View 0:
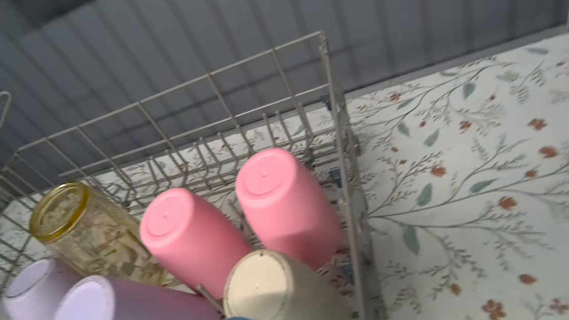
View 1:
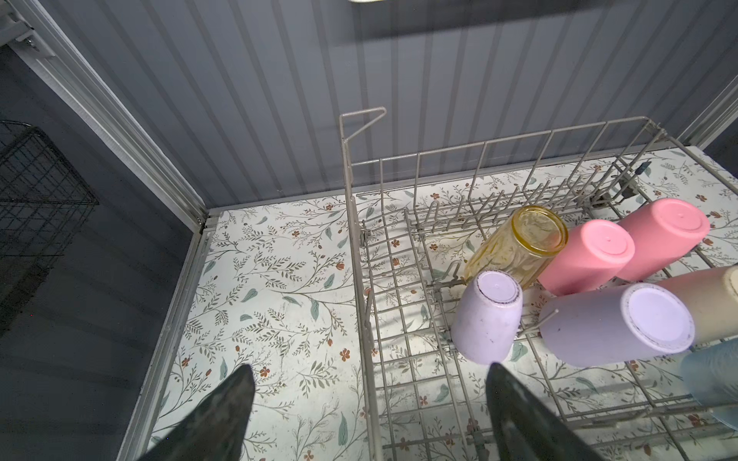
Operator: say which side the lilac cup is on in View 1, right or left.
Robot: right
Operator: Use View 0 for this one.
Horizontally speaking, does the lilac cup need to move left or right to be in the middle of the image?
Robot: right
